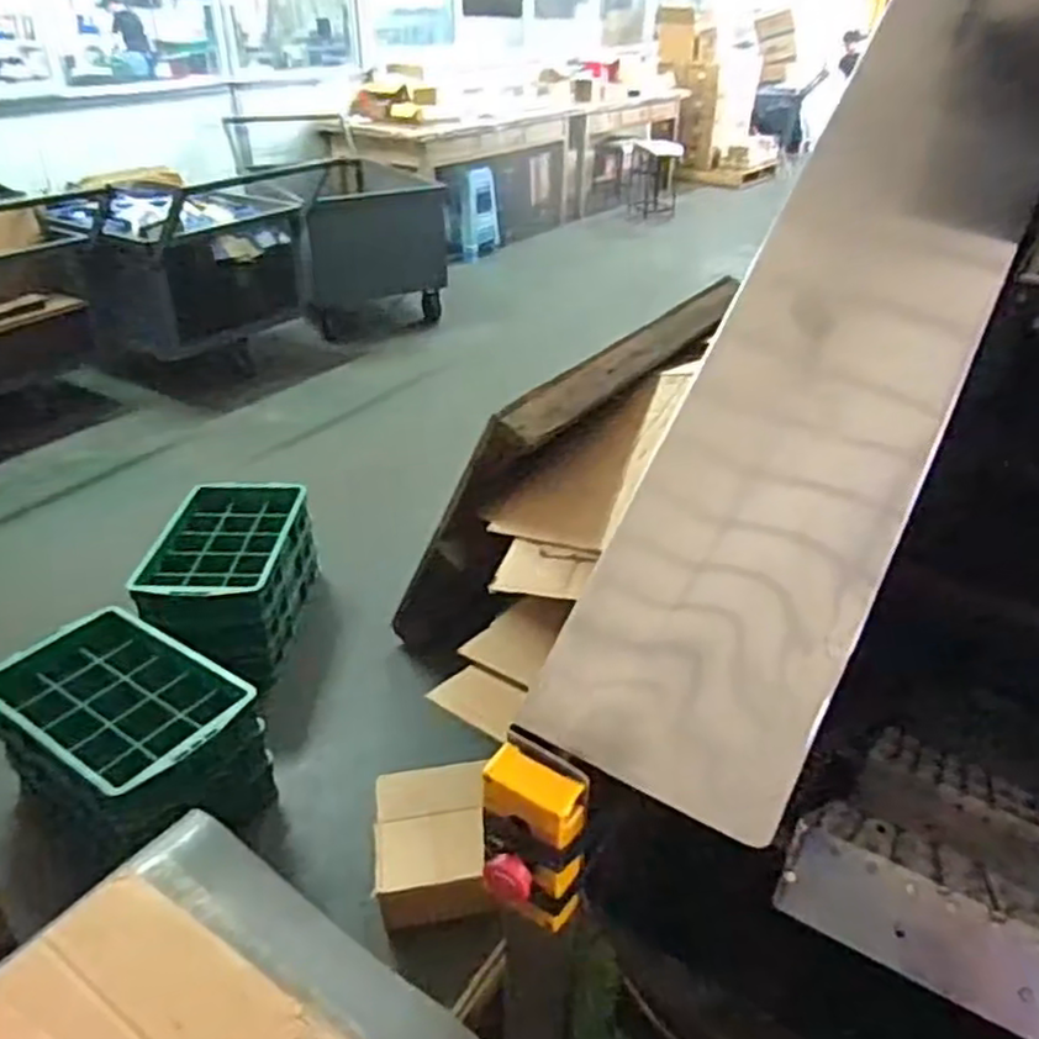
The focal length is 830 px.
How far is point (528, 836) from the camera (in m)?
0.606
